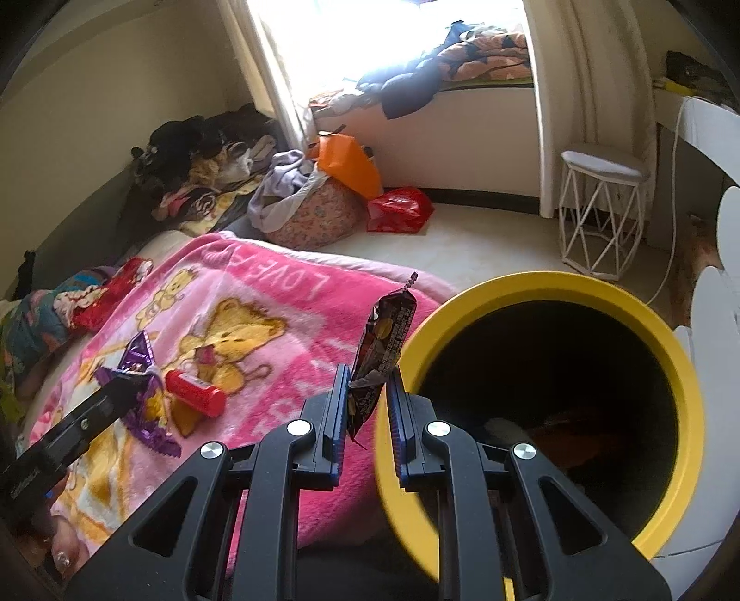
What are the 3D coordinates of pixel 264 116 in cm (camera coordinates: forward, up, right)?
(149.2, 124.2, -69.4)

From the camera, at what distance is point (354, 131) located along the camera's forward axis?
145.3 centimetres

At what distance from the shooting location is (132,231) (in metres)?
1.453

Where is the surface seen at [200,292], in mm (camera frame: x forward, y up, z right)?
(450, 20, -306)

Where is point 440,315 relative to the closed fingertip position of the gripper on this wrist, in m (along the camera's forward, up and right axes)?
(0.093, 0.027, 0.056)

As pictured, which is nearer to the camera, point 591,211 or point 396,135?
point 591,211

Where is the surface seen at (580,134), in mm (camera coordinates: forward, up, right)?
(707, 645, 806)

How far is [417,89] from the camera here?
1.026 m

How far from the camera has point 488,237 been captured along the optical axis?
3.859ft

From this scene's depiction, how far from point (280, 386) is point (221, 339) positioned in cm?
15.4

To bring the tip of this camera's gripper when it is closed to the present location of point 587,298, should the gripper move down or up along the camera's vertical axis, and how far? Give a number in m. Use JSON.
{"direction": "up", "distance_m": 0.041}

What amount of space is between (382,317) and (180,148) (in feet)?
6.060

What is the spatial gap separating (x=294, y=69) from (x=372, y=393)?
79.39 inches

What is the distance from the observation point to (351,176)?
1.372 m

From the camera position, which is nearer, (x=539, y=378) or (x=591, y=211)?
(x=539, y=378)

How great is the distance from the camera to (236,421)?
0.243 m

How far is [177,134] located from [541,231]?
2.079 metres

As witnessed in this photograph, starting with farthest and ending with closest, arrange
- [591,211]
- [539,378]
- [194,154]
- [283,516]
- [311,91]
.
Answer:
[311,91] > [194,154] > [591,211] > [539,378] > [283,516]

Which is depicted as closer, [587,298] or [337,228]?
[587,298]

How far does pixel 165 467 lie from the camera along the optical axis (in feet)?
0.671

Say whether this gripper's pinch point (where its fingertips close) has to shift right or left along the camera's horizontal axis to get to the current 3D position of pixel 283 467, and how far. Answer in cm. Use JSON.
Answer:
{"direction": "left", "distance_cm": 2.3}

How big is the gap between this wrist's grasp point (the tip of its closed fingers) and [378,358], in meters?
0.024

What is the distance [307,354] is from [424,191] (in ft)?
4.785

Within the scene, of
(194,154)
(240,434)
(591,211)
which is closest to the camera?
(240,434)

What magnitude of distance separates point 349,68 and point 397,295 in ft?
7.240

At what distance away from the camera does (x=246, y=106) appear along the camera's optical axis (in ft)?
4.987

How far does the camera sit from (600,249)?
854mm
